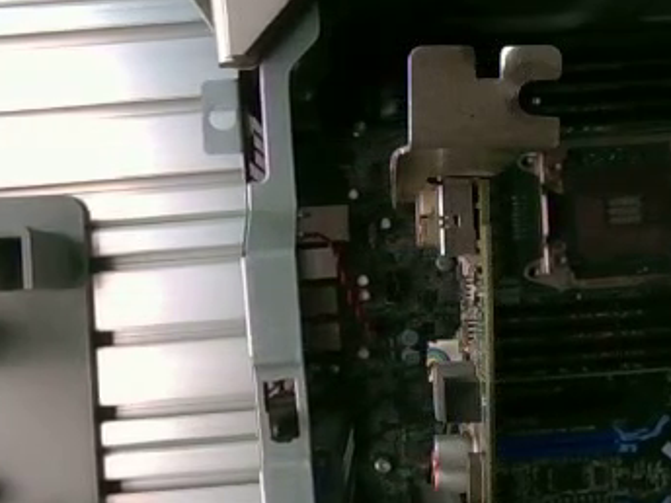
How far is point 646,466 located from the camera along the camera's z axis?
0.373 metres

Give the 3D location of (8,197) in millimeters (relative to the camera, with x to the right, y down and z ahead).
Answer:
(-169, -27, 420)

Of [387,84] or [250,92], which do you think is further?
[387,84]

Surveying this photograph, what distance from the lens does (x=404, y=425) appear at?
1.262 ft

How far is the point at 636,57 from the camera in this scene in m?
0.381

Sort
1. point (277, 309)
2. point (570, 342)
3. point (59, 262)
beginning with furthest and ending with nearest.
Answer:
point (59, 262) → point (570, 342) → point (277, 309)

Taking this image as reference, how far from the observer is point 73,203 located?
416 millimetres

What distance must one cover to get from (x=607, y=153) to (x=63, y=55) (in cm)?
28.6

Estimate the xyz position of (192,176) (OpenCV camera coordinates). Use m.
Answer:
(-0.074, -0.038, 0.414)

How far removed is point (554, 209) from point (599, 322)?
0.202 feet

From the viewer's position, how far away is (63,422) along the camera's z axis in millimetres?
412

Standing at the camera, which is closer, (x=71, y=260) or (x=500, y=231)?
(x=500, y=231)

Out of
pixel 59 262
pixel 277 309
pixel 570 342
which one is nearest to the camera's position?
pixel 277 309

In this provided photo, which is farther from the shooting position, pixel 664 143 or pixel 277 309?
pixel 664 143

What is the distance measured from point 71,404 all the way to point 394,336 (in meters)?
0.175

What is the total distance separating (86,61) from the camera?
42.2cm

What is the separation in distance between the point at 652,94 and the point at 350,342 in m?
0.197

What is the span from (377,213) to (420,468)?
13.2cm

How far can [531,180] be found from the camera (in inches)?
15.08

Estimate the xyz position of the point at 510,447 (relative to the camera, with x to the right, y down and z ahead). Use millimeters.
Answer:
(89, 100, 378)

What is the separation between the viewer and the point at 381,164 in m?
0.391

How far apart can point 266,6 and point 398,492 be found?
24.6 centimetres

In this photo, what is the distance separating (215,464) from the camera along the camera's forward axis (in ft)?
1.338
